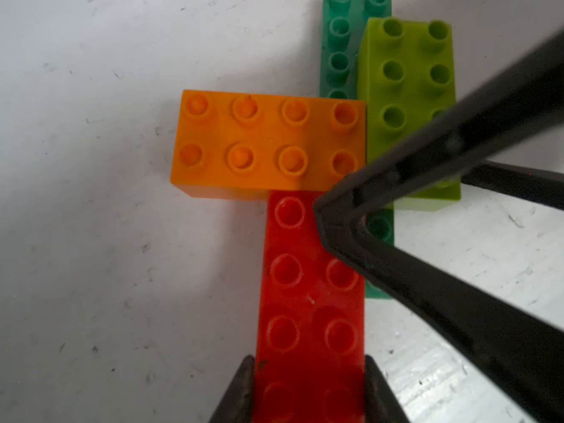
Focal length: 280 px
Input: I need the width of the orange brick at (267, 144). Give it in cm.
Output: It's about 3.3 cm across.
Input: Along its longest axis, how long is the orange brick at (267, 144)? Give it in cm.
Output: I'd guess 6.3 cm.
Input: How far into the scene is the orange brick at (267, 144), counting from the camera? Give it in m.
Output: I'd say 0.096 m.
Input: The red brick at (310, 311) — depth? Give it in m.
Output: Maybe 0.085 m.
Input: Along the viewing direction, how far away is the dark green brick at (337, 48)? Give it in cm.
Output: Estimated at 12.3 cm.
